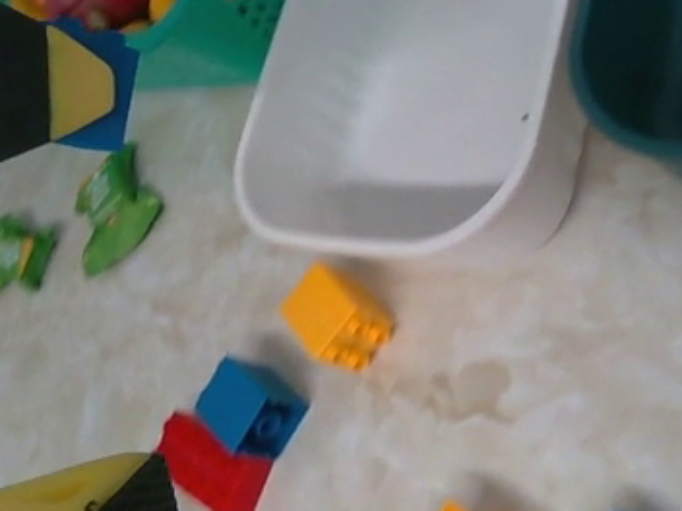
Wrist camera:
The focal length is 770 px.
Query: which way to slide the blue square brick at (250, 405) so it lines up with the gripper, left or right in the photo?
Result: right
Query: Given the location of the blue square brick at (250, 405), what camera-frame translation (left/right, up/down, forward/back) would bring the flat red brick at (212, 467) to it? Report lengths in cm. Round it.
Result: right: 2, up: 3 and back: 1
